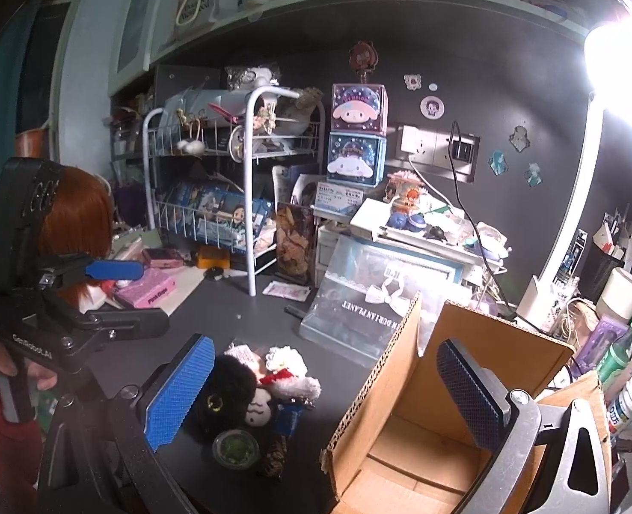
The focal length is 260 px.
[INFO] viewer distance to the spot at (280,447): 218mm
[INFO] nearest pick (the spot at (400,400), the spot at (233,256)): The spot at (400,400)
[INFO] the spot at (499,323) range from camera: 169mm
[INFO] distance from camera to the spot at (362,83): 392mm
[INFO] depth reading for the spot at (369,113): 366mm
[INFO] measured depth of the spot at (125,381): 265mm
